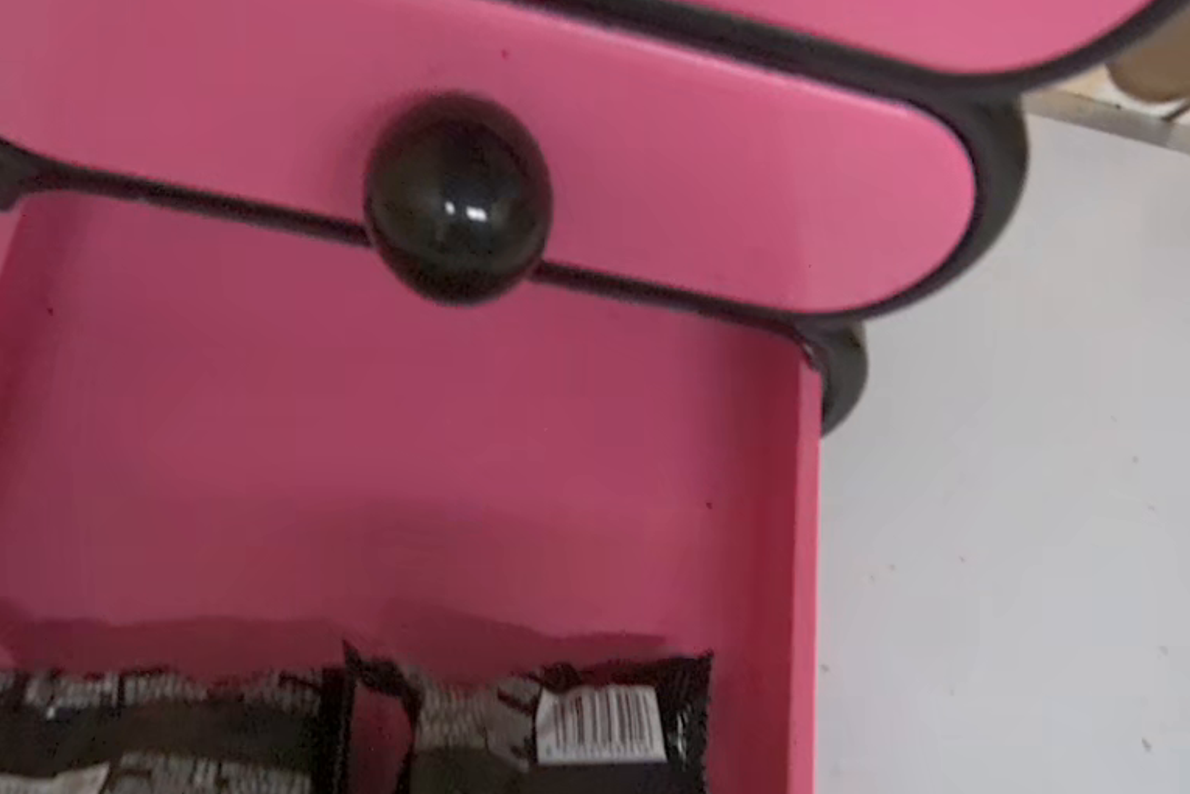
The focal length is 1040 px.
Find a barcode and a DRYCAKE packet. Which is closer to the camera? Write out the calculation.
Barcode: pixel (599, 724), depth ≈ 21.2 cm
DRYCAKE packet: pixel (133, 783), depth ≈ 17.7 cm
Comparison: 17.7 < 21.2
Closer to the camera: DRYCAKE packet
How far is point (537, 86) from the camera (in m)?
0.162
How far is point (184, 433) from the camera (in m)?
0.233
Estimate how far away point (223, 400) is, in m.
0.238
